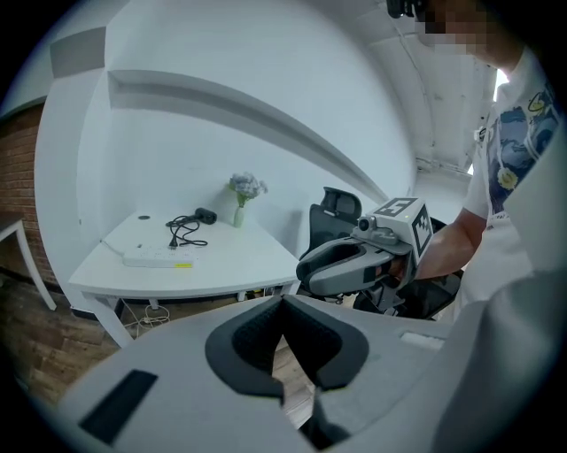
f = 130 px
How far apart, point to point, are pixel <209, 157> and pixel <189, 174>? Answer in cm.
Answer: 15.2
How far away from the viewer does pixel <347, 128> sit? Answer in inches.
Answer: 37.5
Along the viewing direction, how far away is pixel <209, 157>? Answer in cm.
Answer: 64.7
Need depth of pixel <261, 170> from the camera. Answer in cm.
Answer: 84.6
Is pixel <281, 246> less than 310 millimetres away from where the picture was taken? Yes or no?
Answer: No
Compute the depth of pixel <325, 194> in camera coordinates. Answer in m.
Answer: 0.980
